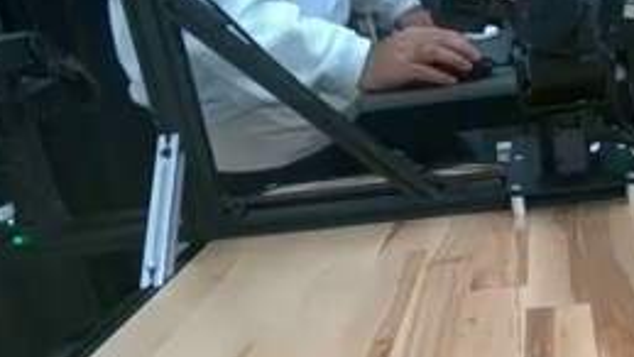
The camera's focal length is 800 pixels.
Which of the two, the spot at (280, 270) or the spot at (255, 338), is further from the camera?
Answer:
the spot at (280, 270)
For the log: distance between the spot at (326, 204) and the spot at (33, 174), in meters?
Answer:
~0.331 meters
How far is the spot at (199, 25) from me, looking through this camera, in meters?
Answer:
~0.793 meters
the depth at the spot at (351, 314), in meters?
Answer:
~0.599 meters
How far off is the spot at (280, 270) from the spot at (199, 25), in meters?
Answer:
~0.240 meters
